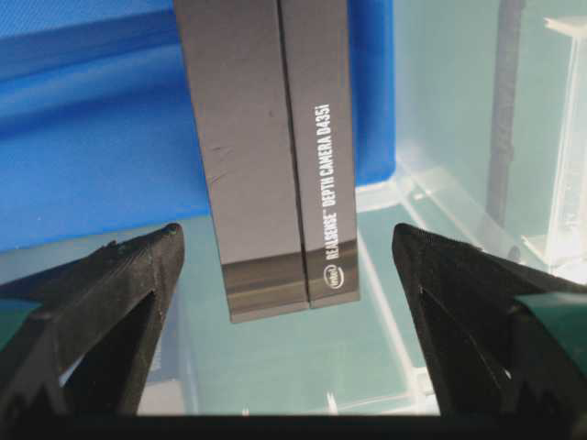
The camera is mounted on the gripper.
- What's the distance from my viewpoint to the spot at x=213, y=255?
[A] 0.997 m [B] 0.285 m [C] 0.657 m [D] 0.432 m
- [B] 0.285 m
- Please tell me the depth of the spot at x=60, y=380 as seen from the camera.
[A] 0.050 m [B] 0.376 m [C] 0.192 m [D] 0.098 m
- [D] 0.098 m
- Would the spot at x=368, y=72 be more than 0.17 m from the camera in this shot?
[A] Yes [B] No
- [A] Yes
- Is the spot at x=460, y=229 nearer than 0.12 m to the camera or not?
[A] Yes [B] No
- [B] No
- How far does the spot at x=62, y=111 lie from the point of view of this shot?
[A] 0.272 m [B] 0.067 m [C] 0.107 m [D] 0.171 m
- [A] 0.272 m
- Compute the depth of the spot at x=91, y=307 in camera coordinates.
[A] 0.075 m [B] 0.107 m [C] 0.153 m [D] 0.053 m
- [B] 0.107 m
